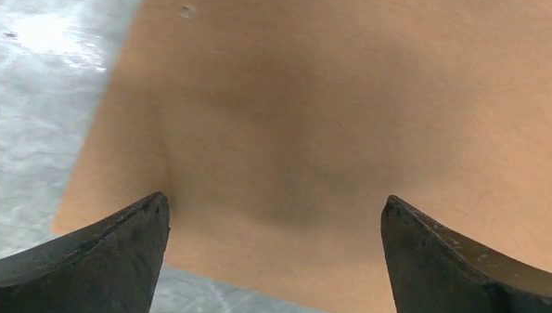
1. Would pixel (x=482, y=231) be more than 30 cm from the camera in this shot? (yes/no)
No.
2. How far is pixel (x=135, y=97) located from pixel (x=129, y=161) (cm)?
2.5 cm.
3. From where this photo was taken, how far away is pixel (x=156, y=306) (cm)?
18.5 cm.
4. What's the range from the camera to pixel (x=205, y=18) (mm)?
126 mm.
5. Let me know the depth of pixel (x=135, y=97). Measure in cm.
13.6 cm.
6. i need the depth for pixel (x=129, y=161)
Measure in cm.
14.8 cm.
